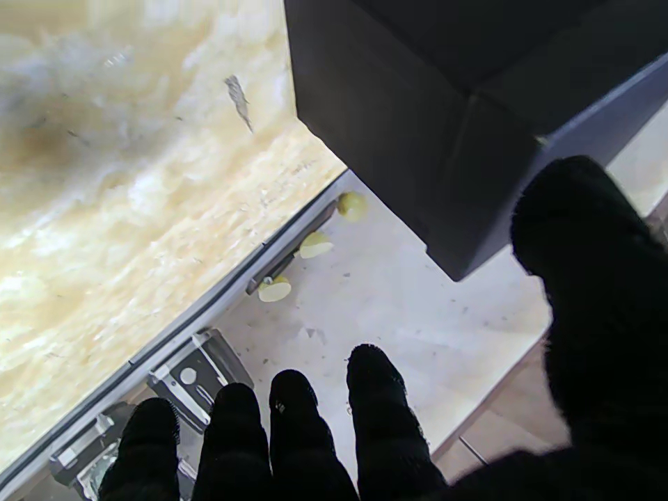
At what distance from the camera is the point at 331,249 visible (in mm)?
535

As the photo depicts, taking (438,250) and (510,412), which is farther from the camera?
(510,412)

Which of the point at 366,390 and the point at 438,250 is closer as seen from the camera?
the point at 366,390

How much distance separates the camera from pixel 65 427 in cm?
45.9

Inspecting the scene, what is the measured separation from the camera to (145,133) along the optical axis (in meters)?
0.200

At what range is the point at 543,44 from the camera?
14.5cm

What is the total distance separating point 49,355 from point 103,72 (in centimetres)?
25.8

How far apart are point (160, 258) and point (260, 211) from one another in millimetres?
116

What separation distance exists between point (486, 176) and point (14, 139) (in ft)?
0.644

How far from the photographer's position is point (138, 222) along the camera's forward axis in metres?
0.256

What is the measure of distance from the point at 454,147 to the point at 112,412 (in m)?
0.517

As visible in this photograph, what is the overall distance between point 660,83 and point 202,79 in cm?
21.5

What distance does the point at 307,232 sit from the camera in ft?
1.789

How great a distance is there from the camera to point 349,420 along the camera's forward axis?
0.461 meters

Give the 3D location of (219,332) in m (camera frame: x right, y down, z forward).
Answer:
(-0.162, 0.115, 0.535)

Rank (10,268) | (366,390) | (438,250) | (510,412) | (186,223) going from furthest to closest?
(510,412) > (186,223) > (438,250) > (10,268) > (366,390)

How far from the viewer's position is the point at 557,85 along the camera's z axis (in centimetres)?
14.0

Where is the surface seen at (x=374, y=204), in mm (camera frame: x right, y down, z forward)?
(56, -65, 537)

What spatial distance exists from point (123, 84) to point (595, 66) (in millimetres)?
195

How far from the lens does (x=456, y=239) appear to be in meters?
0.228

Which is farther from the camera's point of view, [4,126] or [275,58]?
[275,58]

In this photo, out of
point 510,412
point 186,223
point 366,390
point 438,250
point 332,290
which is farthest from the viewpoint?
point 332,290

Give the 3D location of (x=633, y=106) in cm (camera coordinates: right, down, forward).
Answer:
(13.0, -6.3, 16.4)
